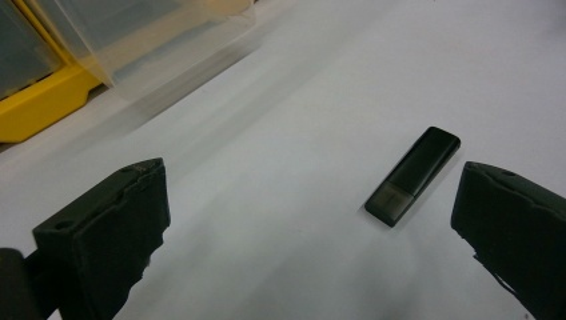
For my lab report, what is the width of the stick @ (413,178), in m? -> The width of the stick @ (413,178) is 0.017 meters.
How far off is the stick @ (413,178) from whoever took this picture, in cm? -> The z-distance from the camera to the stick @ (413,178) is 14.1 centimeters.
